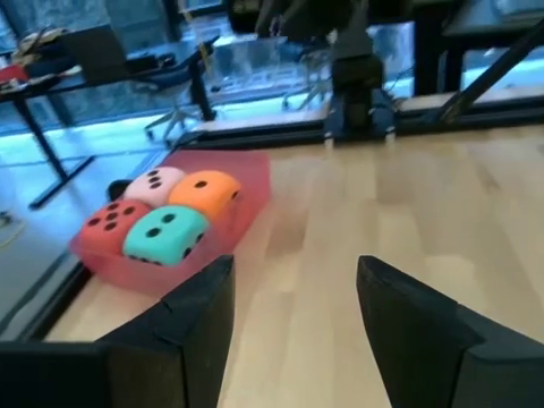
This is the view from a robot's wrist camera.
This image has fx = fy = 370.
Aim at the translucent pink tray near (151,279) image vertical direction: Down.
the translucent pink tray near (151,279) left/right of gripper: Left.
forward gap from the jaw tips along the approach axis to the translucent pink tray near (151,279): 26.9 cm.
